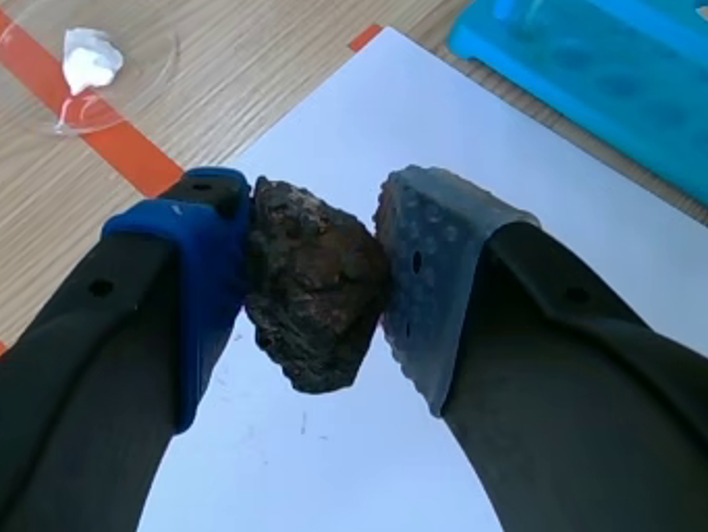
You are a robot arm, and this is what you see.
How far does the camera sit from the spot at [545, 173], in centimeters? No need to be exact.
The spot at [545, 173] has a depth from the camera of 34 cm.
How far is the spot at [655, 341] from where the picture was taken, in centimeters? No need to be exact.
From where the picture was taken, the spot at [655, 341] is about 10 cm away.
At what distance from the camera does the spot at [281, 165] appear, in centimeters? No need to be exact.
The range from the camera to the spot at [281, 165] is 34 cm.
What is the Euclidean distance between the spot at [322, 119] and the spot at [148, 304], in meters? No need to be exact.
The segment joining the spot at [322, 119] and the spot at [148, 304] has a length of 0.26 m.
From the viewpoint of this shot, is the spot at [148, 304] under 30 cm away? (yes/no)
yes
